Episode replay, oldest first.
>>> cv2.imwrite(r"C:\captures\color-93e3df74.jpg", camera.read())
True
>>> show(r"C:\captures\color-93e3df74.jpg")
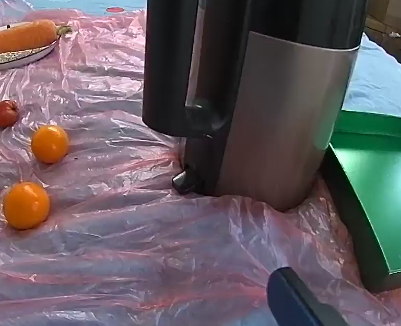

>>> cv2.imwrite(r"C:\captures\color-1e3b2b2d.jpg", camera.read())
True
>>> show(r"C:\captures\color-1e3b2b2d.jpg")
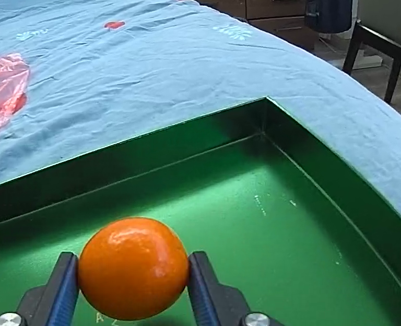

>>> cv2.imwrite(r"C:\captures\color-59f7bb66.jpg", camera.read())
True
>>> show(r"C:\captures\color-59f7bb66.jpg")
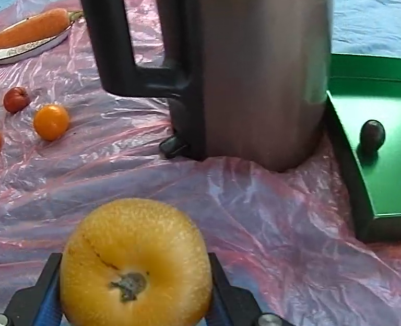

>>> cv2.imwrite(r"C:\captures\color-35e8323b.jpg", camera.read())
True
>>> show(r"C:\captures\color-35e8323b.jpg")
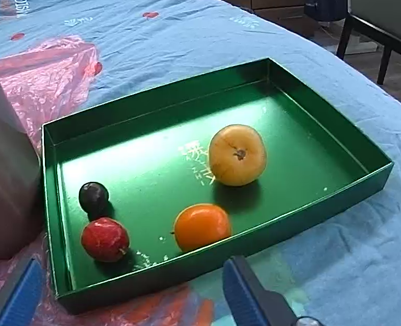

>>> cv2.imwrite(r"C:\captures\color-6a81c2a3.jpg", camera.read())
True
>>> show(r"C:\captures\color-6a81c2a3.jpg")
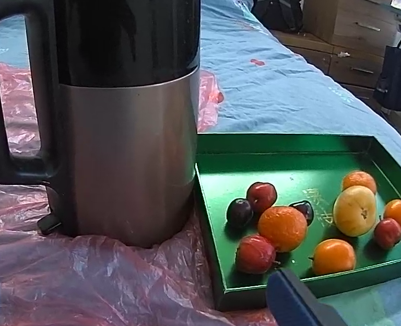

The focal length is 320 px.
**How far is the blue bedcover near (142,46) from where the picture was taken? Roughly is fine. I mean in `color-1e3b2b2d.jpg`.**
roughly 44 centimeters

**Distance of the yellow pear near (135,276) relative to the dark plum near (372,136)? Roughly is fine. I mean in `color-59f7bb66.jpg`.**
roughly 25 centimeters

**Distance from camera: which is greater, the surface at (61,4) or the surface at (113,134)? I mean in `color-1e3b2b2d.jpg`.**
the surface at (61,4)

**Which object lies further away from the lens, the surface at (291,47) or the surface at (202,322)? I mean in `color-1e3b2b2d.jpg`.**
the surface at (291,47)

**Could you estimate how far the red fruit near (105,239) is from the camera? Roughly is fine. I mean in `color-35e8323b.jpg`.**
roughly 22 centimeters

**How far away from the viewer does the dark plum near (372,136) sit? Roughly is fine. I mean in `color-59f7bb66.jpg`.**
roughly 26 centimeters

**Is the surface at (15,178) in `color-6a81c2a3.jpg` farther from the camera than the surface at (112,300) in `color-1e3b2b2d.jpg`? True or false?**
true

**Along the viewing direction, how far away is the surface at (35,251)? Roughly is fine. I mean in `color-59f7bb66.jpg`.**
roughly 21 centimeters

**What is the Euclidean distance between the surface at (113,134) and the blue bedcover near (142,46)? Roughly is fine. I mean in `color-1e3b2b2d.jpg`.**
roughly 23 centimeters

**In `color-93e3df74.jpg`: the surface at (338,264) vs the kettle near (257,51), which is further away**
the surface at (338,264)

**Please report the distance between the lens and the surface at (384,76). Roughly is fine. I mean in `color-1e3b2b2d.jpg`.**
roughly 151 centimeters

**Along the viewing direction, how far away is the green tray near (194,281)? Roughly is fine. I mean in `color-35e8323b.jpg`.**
roughly 22 centimeters

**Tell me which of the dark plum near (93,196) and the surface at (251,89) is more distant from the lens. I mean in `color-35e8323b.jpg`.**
the surface at (251,89)

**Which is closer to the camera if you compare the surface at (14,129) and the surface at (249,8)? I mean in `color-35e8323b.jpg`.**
the surface at (14,129)

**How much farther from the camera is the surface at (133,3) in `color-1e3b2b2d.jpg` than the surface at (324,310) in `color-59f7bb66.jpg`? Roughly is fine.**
53 centimeters

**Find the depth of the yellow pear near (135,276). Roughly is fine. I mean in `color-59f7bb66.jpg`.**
roughly 9 centimeters

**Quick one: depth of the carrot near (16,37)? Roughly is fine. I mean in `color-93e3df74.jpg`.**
roughly 44 centimeters

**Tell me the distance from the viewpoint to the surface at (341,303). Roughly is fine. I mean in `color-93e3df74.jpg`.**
roughly 21 centimeters

